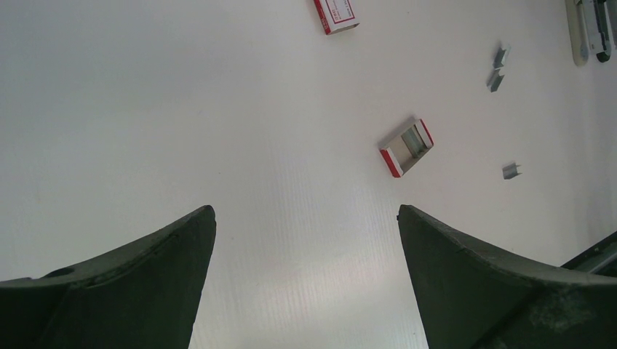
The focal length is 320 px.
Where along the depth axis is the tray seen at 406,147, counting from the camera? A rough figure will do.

Estimated at 14 in.

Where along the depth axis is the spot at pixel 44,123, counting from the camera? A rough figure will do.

Estimated at 8 in.

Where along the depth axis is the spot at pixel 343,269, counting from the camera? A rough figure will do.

Estimated at 13 in.

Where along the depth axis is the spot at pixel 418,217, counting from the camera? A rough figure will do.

Estimated at 5 in.

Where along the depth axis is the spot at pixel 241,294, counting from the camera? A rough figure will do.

Estimated at 11 in.

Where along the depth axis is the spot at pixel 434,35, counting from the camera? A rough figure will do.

Estimated at 15 in.

